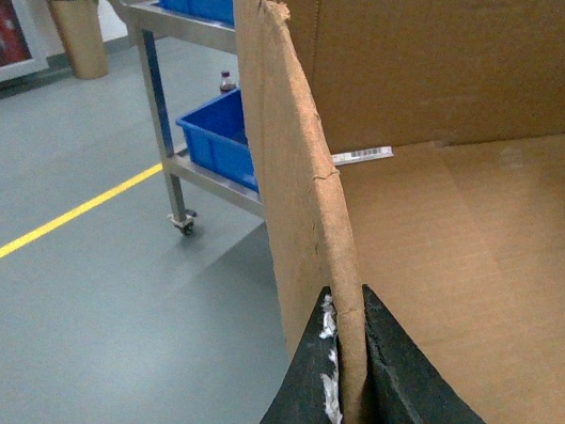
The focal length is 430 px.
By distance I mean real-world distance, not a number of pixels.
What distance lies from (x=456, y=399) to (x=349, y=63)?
250mm

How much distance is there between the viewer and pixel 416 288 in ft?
0.950

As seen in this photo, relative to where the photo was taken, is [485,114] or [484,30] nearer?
[484,30]

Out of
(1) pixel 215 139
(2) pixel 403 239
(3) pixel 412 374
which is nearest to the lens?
(3) pixel 412 374

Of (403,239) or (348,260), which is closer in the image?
(348,260)

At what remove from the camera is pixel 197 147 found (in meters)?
1.354

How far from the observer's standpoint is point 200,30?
1.052 m

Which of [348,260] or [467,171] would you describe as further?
[467,171]

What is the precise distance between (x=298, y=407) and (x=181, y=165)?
1.400 meters

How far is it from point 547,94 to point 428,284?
188 mm

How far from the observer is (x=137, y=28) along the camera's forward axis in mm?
1161

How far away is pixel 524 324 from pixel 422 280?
0.071 metres

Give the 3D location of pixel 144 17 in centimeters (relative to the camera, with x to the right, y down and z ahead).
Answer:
(-35.6, -50.6, 112.9)

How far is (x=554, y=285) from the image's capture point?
294 mm

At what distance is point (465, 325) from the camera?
0.902 feet

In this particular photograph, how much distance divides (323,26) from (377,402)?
22.8cm

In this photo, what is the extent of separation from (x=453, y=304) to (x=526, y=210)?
11.3 cm

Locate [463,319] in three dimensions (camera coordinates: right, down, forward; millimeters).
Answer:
(118, 71, 277)

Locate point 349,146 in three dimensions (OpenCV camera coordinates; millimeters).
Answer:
(56, -54, 353)

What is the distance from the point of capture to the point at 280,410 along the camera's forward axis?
6.5 cm

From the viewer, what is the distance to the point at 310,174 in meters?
0.096

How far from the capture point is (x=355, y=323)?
0.080 metres

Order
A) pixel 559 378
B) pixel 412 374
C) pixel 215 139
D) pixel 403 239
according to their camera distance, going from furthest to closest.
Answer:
pixel 215 139
pixel 403 239
pixel 559 378
pixel 412 374
